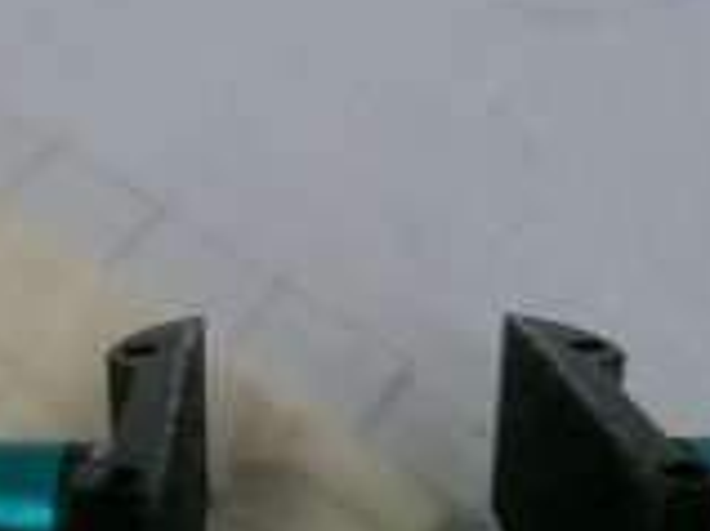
[request] Which sits further from the lens, pixel <622, 412> or pixel <462, 33>? Format: JSON
[reply] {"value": "pixel <462, 33>"}
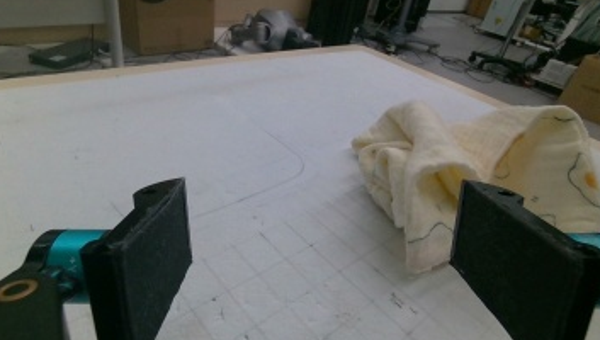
[request] Which sits further from the lens, pixel <118, 124> or pixel <240, 5>? Format: JSON
[reply] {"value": "pixel <240, 5>"}
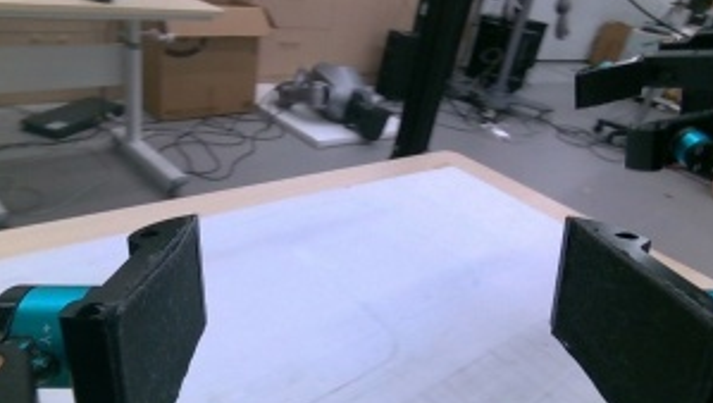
[request] Which sits further from the lens, pixel <270, 118> or pixel <67, 27>? Format: JSON
[reply] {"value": "pixel <270, 118>"}
